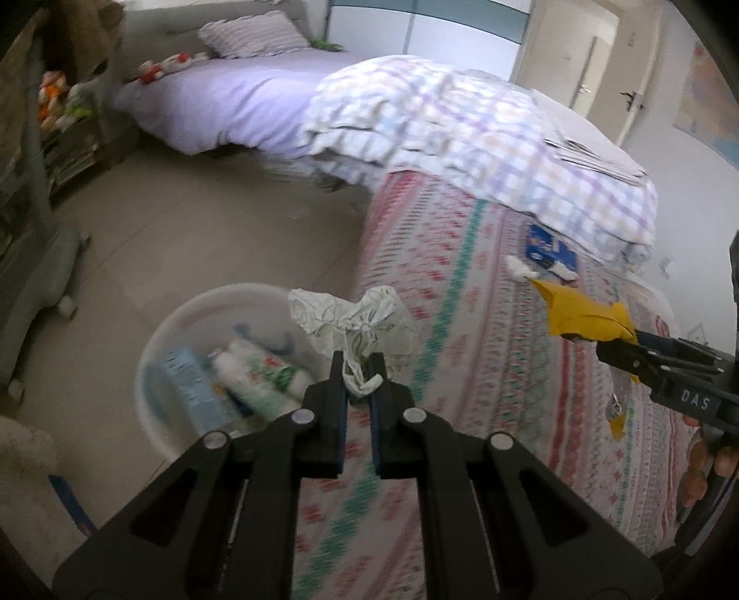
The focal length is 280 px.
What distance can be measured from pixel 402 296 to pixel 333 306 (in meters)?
0.142

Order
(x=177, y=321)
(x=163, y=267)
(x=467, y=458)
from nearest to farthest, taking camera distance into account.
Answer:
(x=467, y=458)
(x=177, y=321)
(x=163, y=267)

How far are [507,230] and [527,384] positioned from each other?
0.796 feet

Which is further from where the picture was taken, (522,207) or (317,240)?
(317,240)

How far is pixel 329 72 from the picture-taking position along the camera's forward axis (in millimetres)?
525

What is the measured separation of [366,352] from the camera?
0.119 m

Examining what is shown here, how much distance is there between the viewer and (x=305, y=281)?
2.164ft

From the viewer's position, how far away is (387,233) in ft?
1.074

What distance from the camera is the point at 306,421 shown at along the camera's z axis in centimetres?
7.3

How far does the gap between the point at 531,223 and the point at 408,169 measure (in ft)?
0.696

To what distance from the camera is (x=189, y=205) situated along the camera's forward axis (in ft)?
2.550

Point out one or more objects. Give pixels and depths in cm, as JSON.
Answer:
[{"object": "white bin", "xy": [159, 342], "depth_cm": 21.9}, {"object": "crumpled white printed paper", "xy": [355, 319], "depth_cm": 13.0}]

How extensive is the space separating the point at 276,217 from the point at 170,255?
32.9cm

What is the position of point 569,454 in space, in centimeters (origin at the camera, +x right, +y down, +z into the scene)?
(20.4, 15.8, 18.2)

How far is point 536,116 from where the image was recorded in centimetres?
35.2

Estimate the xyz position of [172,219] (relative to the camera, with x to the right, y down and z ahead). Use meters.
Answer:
(-0.578, -0.222, 0.729)

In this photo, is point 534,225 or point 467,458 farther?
point 534,225

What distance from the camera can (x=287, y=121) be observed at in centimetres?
54.0
